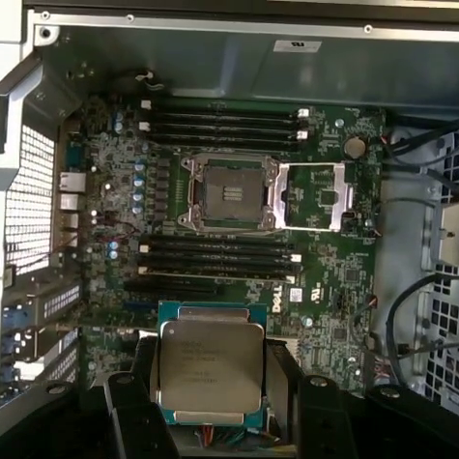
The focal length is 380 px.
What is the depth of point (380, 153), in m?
0.37
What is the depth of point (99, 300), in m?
0.38
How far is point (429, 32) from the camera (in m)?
0.22
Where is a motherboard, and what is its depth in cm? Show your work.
Pixel: (234, 202)
Edges: (74, 240), (374, 247)
Apparent size = sqrt((374 - 74)**2 + (247 - 240)**2) = 300 px
Actual size ~ 29.4 cm
Distance from the camera = focal length * actual size / apparent size = 380 * 29.4 / 300 = 37.2 cm
